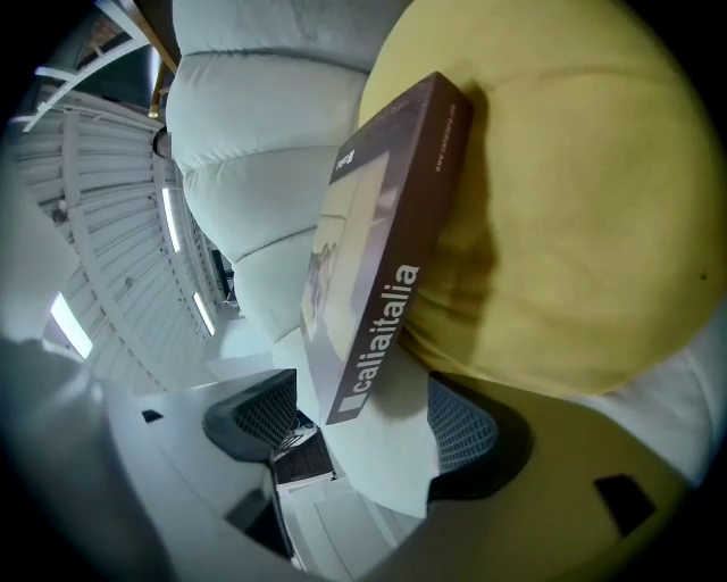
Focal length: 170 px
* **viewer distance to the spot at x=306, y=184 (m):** 0.230
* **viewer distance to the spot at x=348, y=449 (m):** 0.141
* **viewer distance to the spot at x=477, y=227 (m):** 0.082
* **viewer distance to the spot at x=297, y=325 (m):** 0.287
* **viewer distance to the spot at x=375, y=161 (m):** 0.075
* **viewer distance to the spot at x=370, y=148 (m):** 0.083
